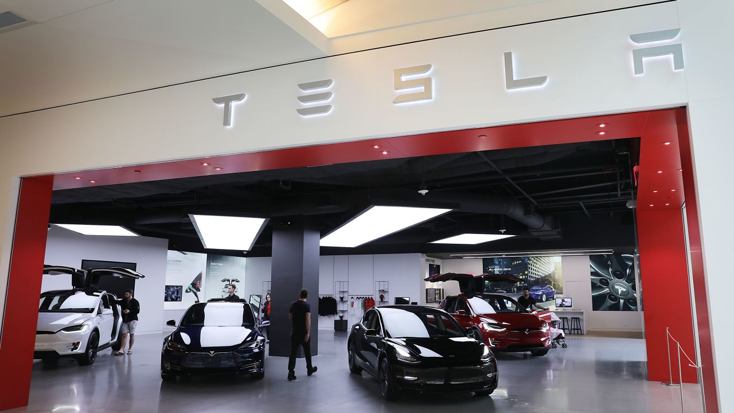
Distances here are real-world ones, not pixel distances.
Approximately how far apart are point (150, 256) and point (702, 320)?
1722 centimetres

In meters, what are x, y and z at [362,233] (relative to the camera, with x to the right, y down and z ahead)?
(-0.12, 0.66, 11.52)

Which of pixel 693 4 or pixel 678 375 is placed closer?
pixel 693 4

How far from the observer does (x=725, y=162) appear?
132 inches

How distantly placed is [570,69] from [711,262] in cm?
175

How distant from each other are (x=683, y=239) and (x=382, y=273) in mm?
12468

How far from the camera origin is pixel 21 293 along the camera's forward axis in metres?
5.80

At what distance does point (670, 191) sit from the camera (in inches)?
267

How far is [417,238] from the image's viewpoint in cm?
1670

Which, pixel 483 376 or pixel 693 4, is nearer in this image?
pixel 693 4

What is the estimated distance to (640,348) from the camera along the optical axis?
12695 millimetres

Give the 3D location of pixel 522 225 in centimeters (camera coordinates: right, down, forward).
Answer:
(501, 60, 1535)

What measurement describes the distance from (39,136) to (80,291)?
5201 mm

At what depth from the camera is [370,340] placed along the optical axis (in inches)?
294

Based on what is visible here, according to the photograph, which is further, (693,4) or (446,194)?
(446,194)

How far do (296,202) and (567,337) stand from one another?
420 inches

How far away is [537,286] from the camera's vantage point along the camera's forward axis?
1984cm

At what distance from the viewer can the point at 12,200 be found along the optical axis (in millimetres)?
5855

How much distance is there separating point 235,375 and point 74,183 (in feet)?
12.4

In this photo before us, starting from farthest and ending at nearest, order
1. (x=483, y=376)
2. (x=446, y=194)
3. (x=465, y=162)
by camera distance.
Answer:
1. (x=446, y=194)
2. (x=465, y=162)
3. (x=483, y=376)

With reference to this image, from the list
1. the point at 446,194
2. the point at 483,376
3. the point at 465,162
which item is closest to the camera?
the point at 483,376

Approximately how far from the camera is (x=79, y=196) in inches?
375

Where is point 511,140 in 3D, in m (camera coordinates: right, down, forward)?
(1.33, -0.60, 4.38)
